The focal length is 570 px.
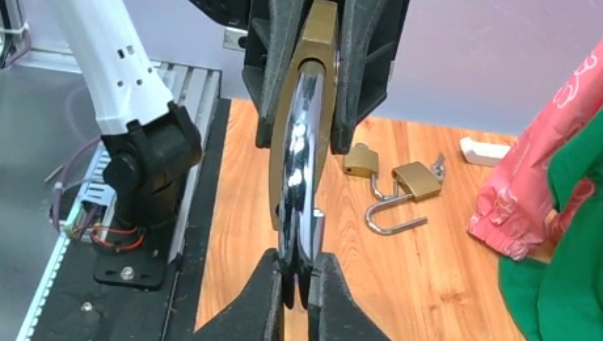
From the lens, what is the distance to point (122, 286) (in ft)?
1.91

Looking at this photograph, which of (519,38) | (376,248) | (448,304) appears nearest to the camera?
(448,304)

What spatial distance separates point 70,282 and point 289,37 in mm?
470

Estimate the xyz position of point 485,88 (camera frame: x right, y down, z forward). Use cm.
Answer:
(29.3, -12.9, 88.7)

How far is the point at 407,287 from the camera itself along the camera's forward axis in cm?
63.7

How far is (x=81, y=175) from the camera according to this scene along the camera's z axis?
0.69 m

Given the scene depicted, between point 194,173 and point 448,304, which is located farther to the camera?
point 194,173

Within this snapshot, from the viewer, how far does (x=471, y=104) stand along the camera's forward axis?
2.980ft

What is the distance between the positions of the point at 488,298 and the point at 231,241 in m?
0.30

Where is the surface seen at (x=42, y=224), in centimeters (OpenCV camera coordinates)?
(-28.1, 6.0, 62.5)

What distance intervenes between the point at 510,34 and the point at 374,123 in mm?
238

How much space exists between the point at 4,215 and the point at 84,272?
12.2 centimetres

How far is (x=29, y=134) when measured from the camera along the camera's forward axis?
723 millimetres

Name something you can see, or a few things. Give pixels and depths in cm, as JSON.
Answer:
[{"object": "shackle", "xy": [302, 163], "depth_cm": 12.9}]

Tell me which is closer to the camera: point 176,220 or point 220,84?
point 176,220

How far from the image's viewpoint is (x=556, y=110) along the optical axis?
0.59 meters

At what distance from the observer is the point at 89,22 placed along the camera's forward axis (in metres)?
0.49

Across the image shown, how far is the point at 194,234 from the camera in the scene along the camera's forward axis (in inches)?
25.73
